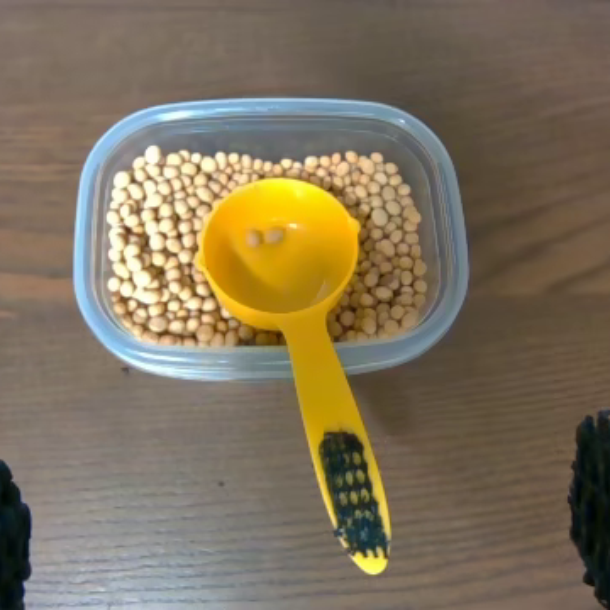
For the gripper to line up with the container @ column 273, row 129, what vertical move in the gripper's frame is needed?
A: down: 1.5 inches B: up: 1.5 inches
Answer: B
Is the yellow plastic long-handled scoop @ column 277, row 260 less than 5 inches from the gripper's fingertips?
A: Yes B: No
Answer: B
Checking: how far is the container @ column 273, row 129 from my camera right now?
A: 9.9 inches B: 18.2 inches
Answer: A
